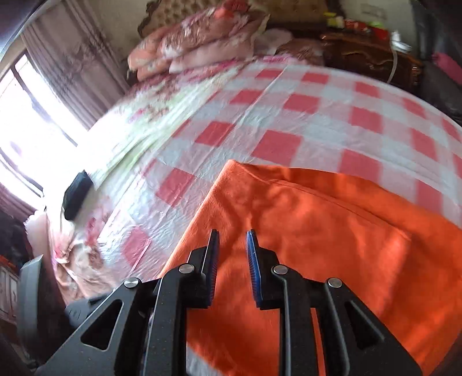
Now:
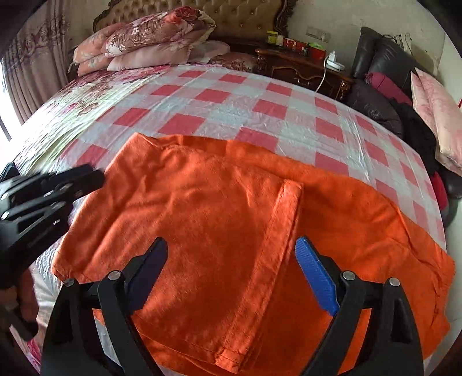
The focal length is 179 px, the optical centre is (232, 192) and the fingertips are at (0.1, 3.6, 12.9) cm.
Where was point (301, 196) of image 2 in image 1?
[410, 248]
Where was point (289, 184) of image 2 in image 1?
[401, 236]
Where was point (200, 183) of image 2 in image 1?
[315, 230]
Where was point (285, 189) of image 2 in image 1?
[397, 241]
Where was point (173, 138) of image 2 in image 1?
[277, 169]
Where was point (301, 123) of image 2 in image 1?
[398, 138]
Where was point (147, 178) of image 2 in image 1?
[253, 217]
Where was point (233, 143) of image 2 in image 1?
[344, 179]
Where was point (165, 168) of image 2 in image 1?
[273, 207]
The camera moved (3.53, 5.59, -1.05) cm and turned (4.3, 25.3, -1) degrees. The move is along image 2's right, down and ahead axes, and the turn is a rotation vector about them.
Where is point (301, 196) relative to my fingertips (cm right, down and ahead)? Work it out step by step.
Match in image 1: (410, 248)
Lens distortion: too large to triangulate
Depth by eye ~ 15.8 cm
Right of the camera ~ 6.4 cm
Down from the camera ~ 0.4 cm
Offset = (right, down, depth) - fingertips = (6.4, 0.4, 15.8) - (0.1, 3.6, 12.9) = (6.3, -3.2, 2.9) cm
Between the fingers? no
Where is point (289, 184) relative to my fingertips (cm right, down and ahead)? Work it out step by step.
Match in image 1: (401, 236)
Lens distortion: too large to triangulate
Depth by eye ~ 16.4 cm
Right of the camera ~ 5.4 cm
Down from the camera ~ -0.7 cm
Offset = (right, down, depth) - fingertips = (5.4, -0.7, 16.4) - (0.1, 3.6, 12.9) = (5.3, -4.3, 3.5) cm
Between the fingers? no
